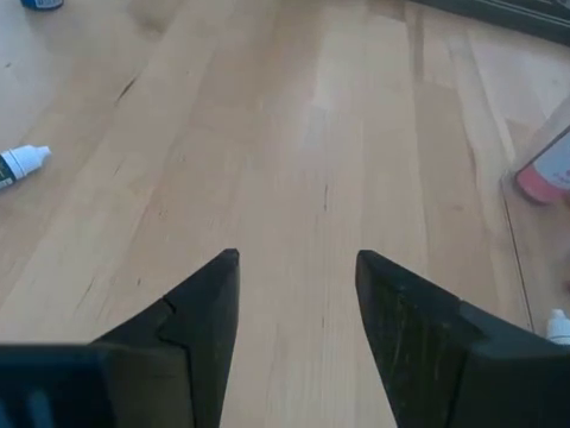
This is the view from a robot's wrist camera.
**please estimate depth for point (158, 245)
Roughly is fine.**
22 centimeters

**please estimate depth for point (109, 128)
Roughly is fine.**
26 centimeters

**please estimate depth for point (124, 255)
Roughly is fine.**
21 centimeters

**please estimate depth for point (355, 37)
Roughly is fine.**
40 centimeters

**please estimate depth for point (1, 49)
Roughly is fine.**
28 centimeters

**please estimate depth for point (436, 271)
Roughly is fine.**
26 centimeters

